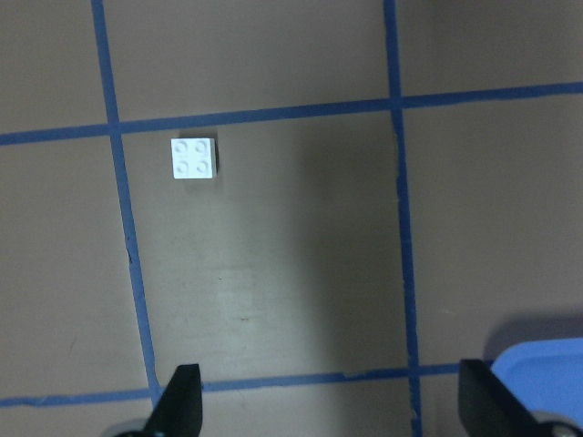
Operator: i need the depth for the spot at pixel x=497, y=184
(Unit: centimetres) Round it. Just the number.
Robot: 35
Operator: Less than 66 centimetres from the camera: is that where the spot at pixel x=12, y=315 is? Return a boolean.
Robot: True
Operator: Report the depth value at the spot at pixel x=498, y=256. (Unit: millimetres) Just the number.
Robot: 363
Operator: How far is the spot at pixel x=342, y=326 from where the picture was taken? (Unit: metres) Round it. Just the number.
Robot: 0.38
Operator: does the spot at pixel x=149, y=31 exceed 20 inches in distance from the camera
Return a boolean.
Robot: False
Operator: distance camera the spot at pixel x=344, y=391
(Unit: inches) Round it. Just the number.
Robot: 15
